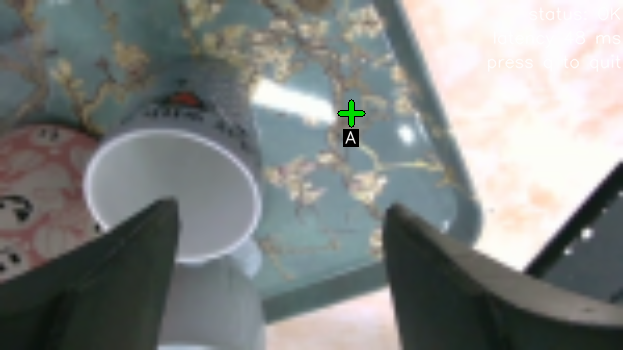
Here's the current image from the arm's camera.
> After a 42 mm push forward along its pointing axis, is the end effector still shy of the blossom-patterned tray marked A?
Yes.
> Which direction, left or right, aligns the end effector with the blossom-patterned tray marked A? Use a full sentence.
Horizontally, the blossom-patterned tray marked A is offset from the gripper to the right.
